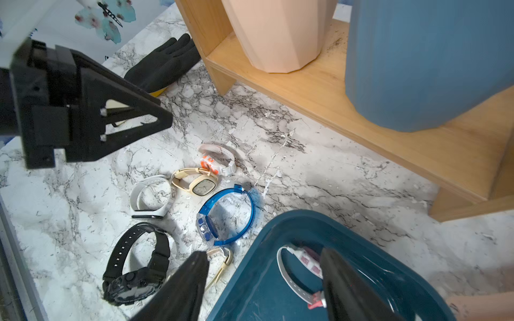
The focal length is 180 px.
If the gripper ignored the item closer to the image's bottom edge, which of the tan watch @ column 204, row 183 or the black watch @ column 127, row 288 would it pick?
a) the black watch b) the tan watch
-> b
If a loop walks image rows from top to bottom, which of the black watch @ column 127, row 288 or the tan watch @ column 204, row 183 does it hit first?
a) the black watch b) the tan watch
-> b
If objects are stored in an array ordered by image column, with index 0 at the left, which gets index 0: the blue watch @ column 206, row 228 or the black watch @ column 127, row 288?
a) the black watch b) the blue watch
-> a
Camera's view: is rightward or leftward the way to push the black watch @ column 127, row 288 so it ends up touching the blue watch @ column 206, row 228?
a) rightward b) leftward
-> a
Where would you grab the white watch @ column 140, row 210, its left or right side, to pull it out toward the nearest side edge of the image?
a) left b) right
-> a
